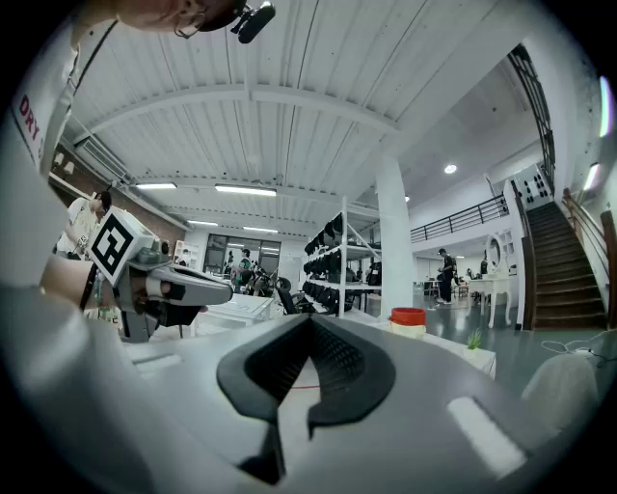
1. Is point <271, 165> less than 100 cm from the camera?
No
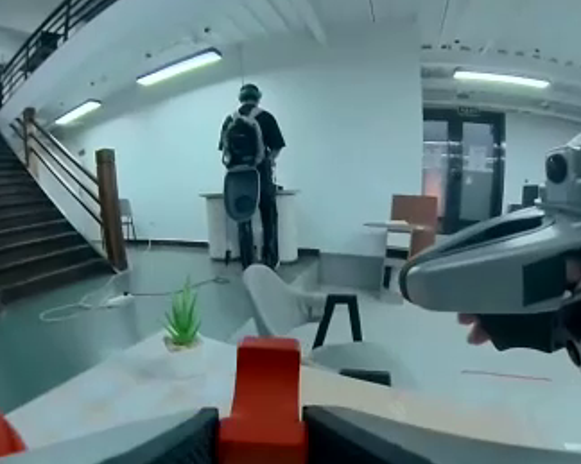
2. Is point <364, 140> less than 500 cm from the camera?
Yes
